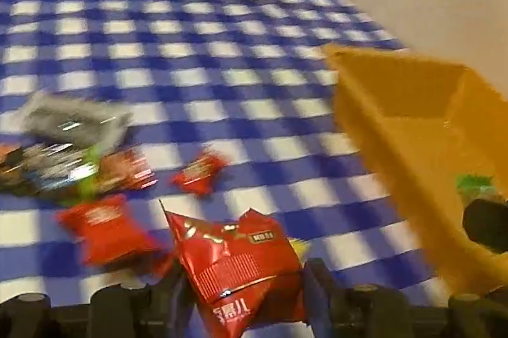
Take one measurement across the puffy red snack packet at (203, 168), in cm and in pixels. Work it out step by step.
Real span ≈ 3.5 cm
Edge pixels: (188, 191), (215, 151)
Span in the image = √((215 - 188)² + (191 - 151)²) = 48 px
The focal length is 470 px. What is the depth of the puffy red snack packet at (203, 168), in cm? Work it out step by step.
Distance = focal length × real span / span in the image = 470 × 3.5 / 48 = 34.3 cm
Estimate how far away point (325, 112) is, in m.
0.457
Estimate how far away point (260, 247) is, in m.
0.141
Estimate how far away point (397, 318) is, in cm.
8.6
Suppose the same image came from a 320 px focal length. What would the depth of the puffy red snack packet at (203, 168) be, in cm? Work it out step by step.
Distance = focal length × real span / span in the image = 320 × 3.5 / 48 = 23.3 cm
